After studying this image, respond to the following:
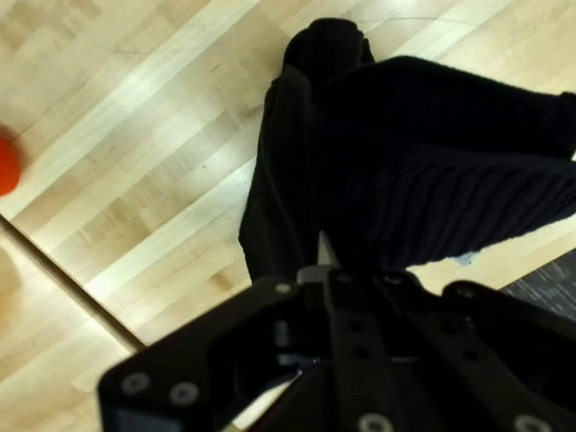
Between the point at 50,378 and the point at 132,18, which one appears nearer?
the point at 132,18

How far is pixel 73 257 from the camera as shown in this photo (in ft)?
1.564

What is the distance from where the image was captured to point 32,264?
18.82 inches

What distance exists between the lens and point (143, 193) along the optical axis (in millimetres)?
449

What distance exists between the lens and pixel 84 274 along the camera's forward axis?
0.486 metres

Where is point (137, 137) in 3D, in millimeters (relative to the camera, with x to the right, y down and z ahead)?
(-148, -77, 425)

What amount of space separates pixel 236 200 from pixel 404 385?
1.236ft

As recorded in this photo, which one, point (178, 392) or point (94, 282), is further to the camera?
point (94, 282)

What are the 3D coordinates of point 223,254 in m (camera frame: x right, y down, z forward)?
(-0.071, 0.042, 0.480)

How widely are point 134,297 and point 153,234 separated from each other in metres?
0.087

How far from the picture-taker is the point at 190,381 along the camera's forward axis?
87mm

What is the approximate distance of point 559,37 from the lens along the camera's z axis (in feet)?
1.322

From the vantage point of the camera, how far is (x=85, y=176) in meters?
0.440

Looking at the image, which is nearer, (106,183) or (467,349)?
(467,349)

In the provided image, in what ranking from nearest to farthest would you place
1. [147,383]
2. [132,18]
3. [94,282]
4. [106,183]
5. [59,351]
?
[147,383] → [132,18] → [106,183] → [94,282] → [59,351]

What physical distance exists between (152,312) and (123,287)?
0.147ft

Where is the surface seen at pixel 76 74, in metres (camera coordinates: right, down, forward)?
(-0.196, -0.131, 0.400)

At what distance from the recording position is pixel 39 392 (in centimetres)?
55.5

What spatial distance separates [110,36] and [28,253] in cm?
25.6

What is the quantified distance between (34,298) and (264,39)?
386mm

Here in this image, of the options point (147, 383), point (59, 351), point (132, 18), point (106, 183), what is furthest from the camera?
point (59, 351)

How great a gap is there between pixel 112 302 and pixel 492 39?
0.474m

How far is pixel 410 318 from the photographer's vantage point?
10.6cm
